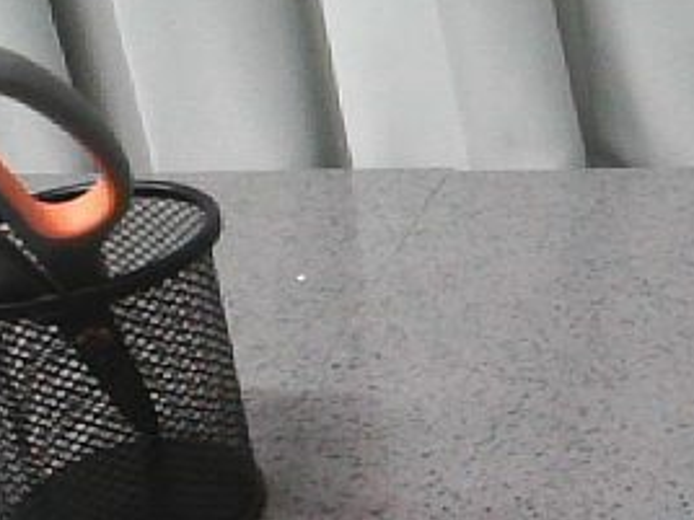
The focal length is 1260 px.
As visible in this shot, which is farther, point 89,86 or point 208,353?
point 89,86

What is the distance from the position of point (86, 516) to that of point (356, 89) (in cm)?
37.1

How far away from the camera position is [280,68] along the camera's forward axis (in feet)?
2.311

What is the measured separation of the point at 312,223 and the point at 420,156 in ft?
0.327

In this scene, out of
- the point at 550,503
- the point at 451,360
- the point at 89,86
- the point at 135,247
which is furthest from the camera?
the point at 89,86

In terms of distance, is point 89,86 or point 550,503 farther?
point 89,86

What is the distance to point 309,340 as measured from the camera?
50.5 centimetres

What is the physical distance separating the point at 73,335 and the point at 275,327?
0.187 metres

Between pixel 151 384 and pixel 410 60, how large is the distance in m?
0.350

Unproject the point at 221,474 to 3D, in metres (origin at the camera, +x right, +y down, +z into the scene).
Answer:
(-0.037, 0.064, 0.380)

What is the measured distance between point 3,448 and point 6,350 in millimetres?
35

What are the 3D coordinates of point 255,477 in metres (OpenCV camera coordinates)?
(-0.029, 0.069, 0.402)

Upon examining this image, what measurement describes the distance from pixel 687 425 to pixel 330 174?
1.026 feet

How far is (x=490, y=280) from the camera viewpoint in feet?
1.746

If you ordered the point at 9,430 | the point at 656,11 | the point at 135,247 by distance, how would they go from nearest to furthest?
1. the point at 9,430
2. the point at 135,247
3. the point at 656,11

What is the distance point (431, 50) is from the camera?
65.4 centimetres

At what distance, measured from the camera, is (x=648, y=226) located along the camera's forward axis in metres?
0.558

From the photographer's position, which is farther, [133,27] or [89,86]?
[89,86]

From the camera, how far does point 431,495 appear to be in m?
0.393

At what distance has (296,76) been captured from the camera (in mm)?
708

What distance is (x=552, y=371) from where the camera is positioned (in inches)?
17.83

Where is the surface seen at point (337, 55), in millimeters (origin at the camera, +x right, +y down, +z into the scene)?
(-4, -109, 684)

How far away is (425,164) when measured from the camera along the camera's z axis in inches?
27.16
